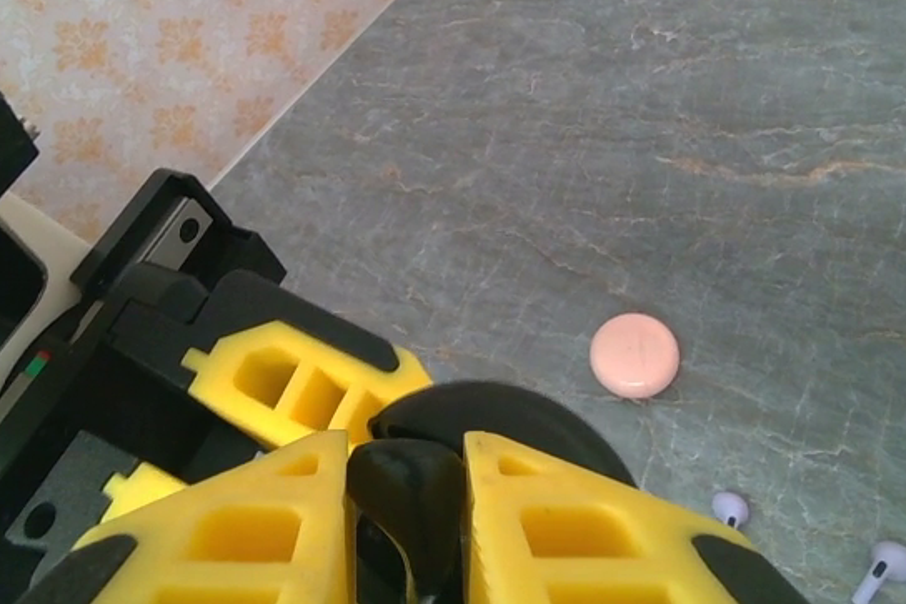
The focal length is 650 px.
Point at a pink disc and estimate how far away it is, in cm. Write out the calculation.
Location: (632, 348)
Edge pixels: (590, 356), (678, 356)
Span in pixels = 678 - 590 = 88 px
Physical span: about 4.8 cm
Depth = focal length * physical span / span in pixels = 650 * 4.8 / 88 = 35.5 cm
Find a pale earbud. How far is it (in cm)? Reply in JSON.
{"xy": [728, 506], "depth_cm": 31.8}
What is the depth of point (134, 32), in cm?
62.9
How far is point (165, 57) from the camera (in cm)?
65.9
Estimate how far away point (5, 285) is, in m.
0.100
